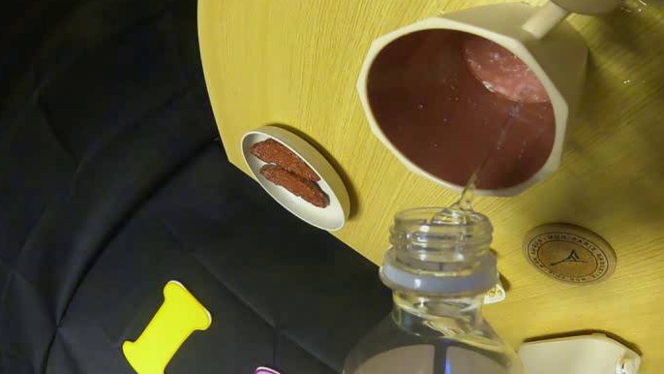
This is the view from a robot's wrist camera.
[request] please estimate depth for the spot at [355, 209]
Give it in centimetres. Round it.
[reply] 48 cm
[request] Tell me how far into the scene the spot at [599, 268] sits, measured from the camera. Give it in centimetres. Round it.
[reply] 21 cm
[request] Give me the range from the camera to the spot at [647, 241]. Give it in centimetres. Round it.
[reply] 16 cm
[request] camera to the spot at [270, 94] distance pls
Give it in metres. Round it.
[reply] 0.38 m
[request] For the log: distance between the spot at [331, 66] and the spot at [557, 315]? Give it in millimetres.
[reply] 465 mm
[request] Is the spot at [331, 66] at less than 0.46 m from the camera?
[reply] yes
